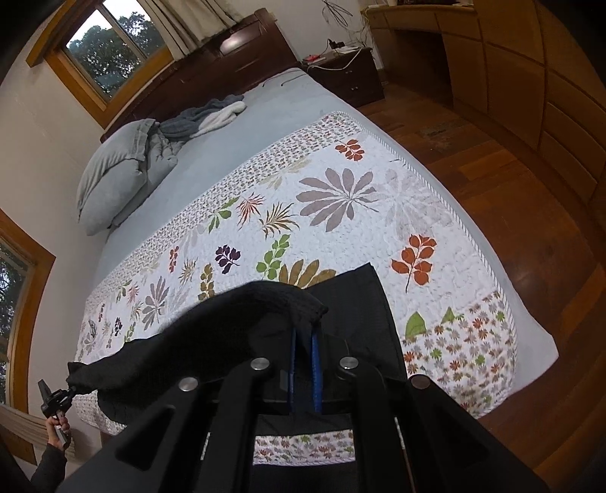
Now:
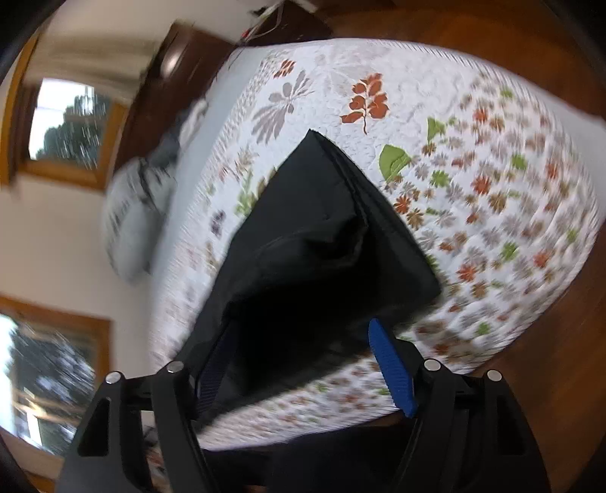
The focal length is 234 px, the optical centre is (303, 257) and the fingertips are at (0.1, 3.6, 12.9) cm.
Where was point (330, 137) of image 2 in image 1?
[379, 275]
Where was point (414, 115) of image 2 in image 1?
[441, 299]
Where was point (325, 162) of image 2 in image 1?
[381, 308]
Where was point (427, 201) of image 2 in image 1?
[423, 362]
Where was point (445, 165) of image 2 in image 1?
[443, 347]
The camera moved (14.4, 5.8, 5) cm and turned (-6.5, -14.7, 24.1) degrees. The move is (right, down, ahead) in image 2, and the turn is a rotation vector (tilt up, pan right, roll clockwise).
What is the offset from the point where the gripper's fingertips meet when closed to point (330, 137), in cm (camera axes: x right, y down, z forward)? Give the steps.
Match in image 1: (379, 275)
Lens distortion: large, but it mostly cancels out here
Corrected for the turn = (379, 275) rotated by (6.5, 14.7, -24.1) degrees = (447, 199)
Parallax in x = 447 - 330 = 117 px
Pixels from centre = 447 - 303 = 144 px
Depth = (focal length × move right - pixels from centre × move ahead) / parallax = (234 × 14.4 - 144 × 5) / 117 = (3369.6 - 720) / 117 = 2649.6 / 117 = 22.6 cm
Right of the camera ≈ 3.0 cm
Down from the camera ≈ -12.9 cm
Offset = (right, down, depth) - fingertips = (3.0, -12.9, 22.6) - (0.1, 3.6, 12.9) = (2.9, -16.5, 9.7) cm
Between the fingers? no
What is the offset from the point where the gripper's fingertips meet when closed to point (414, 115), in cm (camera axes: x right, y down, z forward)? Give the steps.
Match in image 1: (441, 299)
Lens distortion: too large to triangulate
Depth by eye ≈ 15.4 cm
Right of the camera ≈ 9.4 cm
Down from the camera ≈ -11.9 cm
Offset = (right, down, depth) - fingertips = (9.4, -11.9, 15.4) - (0.1, 3.6, 12.9) = (9.3, -15.5, 2.5) cm
Between the fingers? no
